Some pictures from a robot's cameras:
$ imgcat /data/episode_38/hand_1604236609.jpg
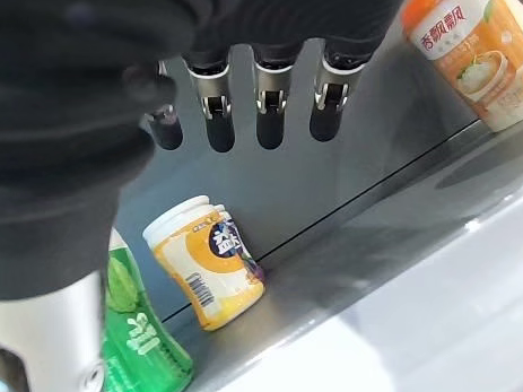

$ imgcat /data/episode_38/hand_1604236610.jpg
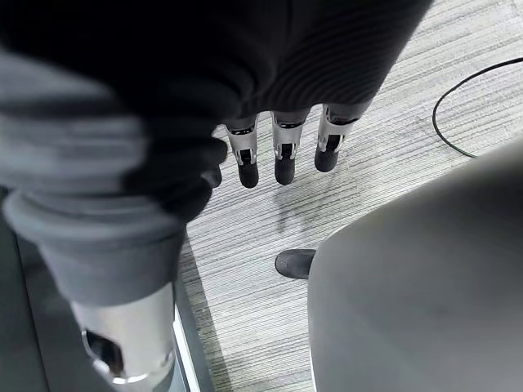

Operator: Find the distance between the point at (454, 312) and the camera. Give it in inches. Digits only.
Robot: 4.7
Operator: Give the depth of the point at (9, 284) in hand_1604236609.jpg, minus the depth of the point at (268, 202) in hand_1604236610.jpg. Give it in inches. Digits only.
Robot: -21.6
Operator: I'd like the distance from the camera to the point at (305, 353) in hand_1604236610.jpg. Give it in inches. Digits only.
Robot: 23.4
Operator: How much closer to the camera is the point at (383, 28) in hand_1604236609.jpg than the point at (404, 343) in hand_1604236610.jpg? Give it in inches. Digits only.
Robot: 1.6
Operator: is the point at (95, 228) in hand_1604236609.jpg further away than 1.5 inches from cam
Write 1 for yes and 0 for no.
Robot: 1
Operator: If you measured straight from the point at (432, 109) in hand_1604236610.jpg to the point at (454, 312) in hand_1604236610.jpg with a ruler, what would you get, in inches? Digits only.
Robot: 24.3
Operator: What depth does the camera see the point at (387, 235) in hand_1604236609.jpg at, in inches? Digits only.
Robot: 7.6
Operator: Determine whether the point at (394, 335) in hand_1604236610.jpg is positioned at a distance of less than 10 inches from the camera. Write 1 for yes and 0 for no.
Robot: 1
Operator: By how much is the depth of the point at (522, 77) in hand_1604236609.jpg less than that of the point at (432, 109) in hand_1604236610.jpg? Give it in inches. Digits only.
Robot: 10.6
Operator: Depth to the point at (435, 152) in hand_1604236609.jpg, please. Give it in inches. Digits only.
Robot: 15.9
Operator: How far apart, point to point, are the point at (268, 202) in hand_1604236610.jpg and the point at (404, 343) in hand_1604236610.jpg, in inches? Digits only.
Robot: 19.1
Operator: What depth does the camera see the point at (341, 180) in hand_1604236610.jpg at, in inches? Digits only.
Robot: 23.3
